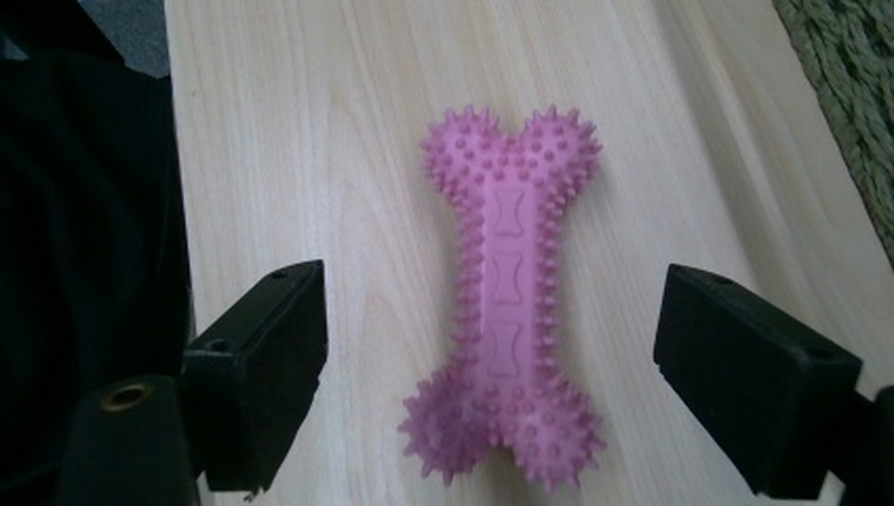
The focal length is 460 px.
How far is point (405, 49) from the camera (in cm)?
18.7
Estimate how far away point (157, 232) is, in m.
0.250
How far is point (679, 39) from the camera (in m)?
0.176
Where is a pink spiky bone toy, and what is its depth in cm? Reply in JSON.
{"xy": [500, 397], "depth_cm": 13.0}
